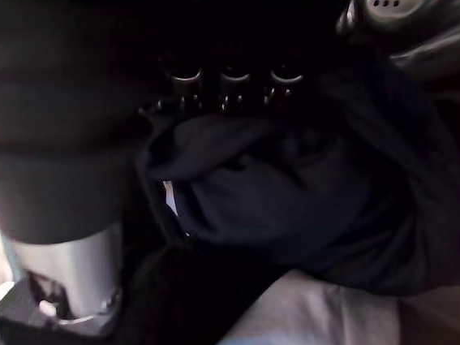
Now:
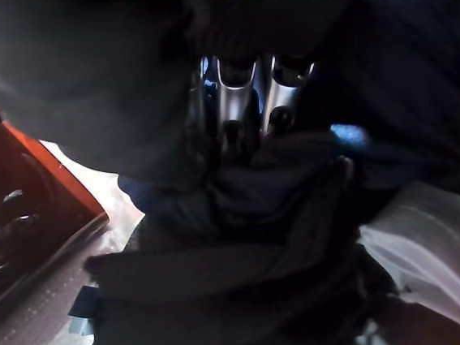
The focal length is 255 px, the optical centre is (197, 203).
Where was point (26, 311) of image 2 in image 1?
out of view
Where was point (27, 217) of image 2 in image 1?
out of view
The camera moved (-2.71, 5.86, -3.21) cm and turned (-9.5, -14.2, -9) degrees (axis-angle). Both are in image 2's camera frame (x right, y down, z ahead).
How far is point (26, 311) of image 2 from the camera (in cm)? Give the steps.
Match in image 1: out of view, so can't triangulate
Depth by eye ≈ 43.4 cm
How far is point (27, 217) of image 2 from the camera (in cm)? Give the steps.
Match in image 1: out of view, so can't triangulate
Depth by eye ≈ 44.4 cm
